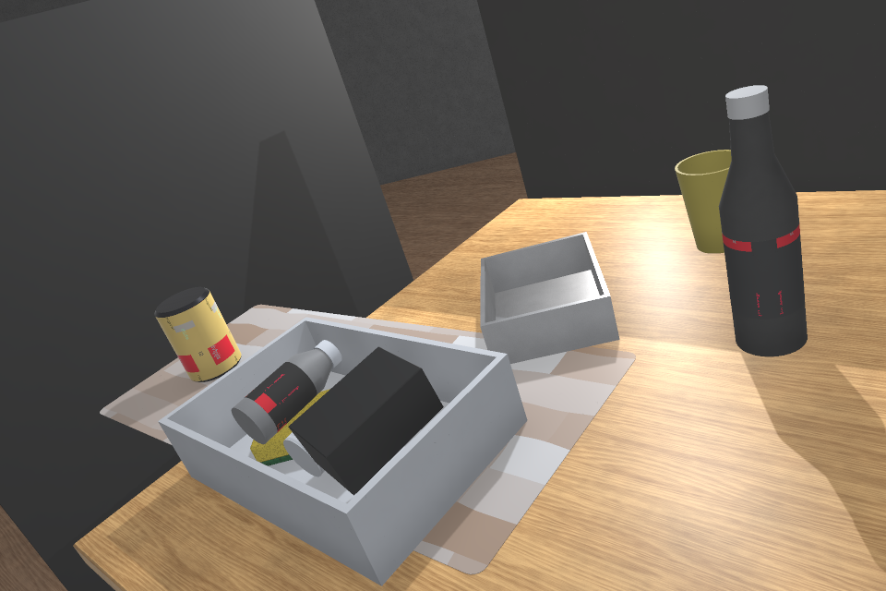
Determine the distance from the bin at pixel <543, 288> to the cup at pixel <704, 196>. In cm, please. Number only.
21.4
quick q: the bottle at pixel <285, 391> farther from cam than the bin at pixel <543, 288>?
No.
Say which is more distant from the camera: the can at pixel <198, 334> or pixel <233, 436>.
can at pixel <198, 334>
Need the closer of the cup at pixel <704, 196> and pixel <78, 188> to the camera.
cup at pixel <704, 196>
